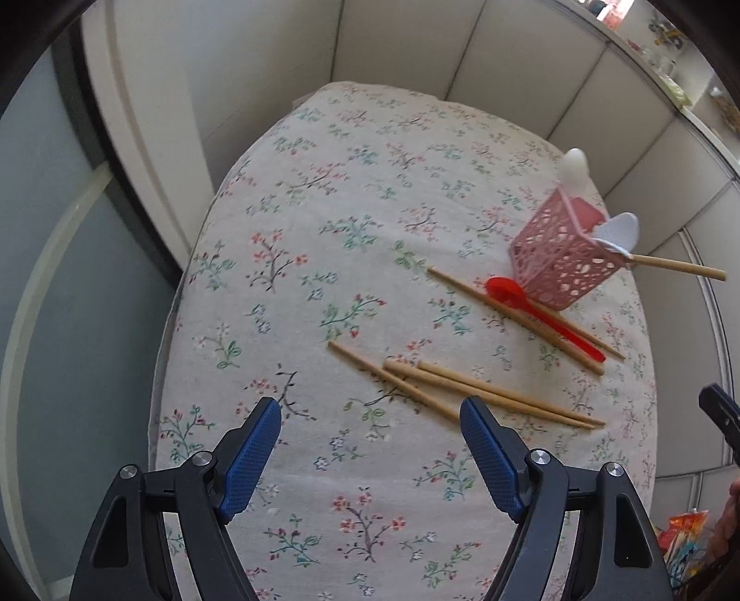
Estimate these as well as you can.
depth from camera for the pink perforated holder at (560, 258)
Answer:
About 203 mm
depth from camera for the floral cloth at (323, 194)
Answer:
About 261 mm
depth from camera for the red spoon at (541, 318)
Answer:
About 247 mm
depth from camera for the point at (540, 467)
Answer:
About 64 mm
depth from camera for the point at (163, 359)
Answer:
About 179 mm
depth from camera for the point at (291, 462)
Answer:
About 173 mm
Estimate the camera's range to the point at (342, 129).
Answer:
About 314 mm
